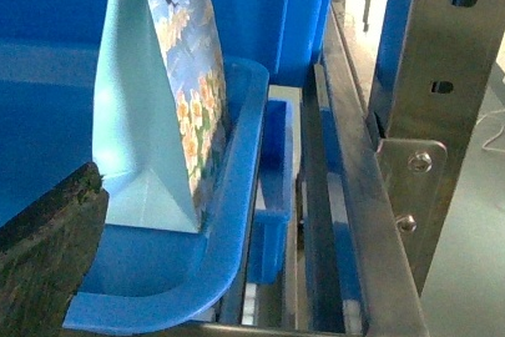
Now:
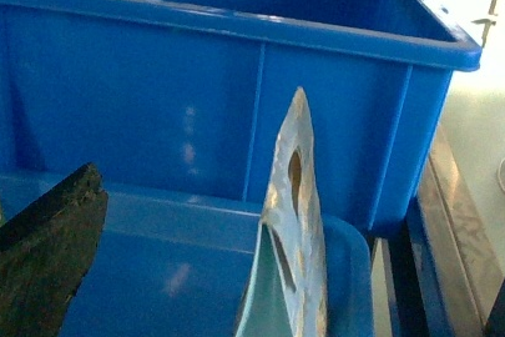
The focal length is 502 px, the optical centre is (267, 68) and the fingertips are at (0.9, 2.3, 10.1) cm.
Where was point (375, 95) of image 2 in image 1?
out of view
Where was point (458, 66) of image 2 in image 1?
out of view
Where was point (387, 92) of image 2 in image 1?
out of view
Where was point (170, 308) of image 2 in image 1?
[83, 129]
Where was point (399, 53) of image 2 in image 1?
out of view
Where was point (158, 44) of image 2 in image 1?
out of view
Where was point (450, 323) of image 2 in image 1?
[335, 111]
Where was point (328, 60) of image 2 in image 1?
out of view
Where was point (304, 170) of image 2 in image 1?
out of view
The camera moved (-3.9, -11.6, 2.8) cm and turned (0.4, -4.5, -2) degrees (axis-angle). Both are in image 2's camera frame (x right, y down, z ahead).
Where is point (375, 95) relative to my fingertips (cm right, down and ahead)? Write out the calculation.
In image 1: out of view, so can't triangulate
Estimated depth ≈ 34.6 cm
Right of the camera = (x - centre x) · depth / focal length = (375 - 267) · 34.6 / 502 = 7.4 cm
Down from the camera = (y - centre y) · depth / focal length = (95 - 68) · 34.6 / 502 = 1.9 cm
From the fingertips = (right, down, depth) - fingertips = (7.4, 1.9, 34.6) - (0.9, 2.3, 10.1) = (6.5, -0.4, 24.5) cm
Would closing now pinch that exact spot? no
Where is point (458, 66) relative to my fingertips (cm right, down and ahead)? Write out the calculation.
In image 1: out of view, so can't triangulate
Estimated depth ≈ 32.8 cm
Right of the camera = (x - centre x) · depth / focal length = (458 - 267) · 32.8 / 502 = 12.5 cm
Down from the camera = (y - centre y) · depth / focal length = (66 - 68) · 32.8 / 502 = -0.1 cm
From the fingertips = (right, down, depth) - fingertips = (12.5, -0.1, 32.8) - (0.9, 2.3, 10.1) = (11.6, -2.4, 22.7) cm
Would closing now pinch that exact spot? no
